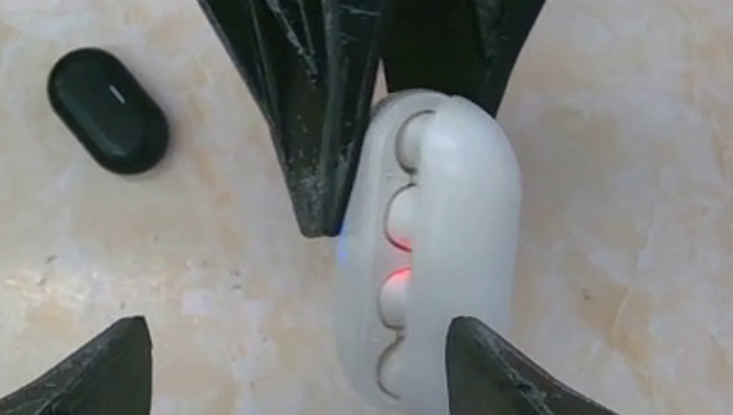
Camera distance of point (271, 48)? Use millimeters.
Looks like 174 millimeters.
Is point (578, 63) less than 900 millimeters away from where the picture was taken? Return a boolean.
True
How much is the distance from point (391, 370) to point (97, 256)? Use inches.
Estimated: 9.9 inches.
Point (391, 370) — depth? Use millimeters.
The depth is 168 millimeters.
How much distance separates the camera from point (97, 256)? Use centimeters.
38.2 centimeters or so.
